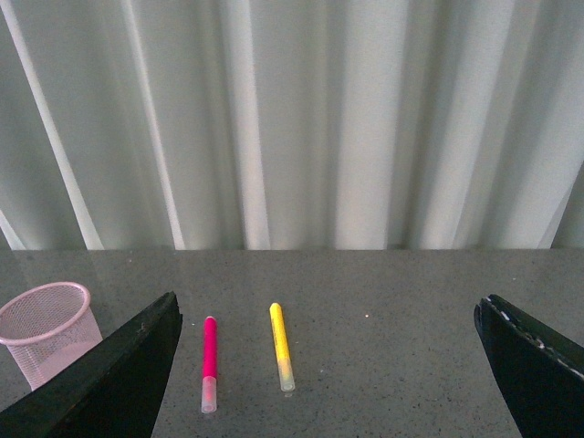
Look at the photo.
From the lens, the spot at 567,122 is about 52.9 cm away.
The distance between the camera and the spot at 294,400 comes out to 39.2 cm.
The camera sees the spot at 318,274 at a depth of 59.1 cm.
